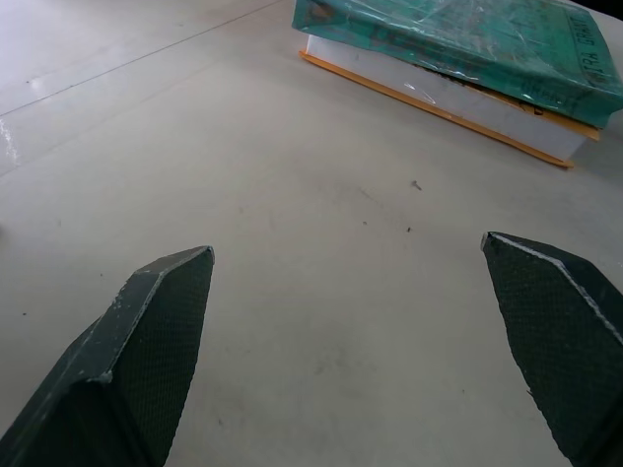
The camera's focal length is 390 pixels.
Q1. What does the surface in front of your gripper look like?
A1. Smooth, pale grey, with small specks

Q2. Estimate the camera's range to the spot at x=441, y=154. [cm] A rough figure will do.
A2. 26 cm

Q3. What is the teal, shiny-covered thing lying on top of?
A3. An orange-covered book

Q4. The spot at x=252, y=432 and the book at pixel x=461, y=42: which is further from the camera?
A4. The book at pixel x=461, y=42

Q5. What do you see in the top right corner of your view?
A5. It is a stack of thick books.

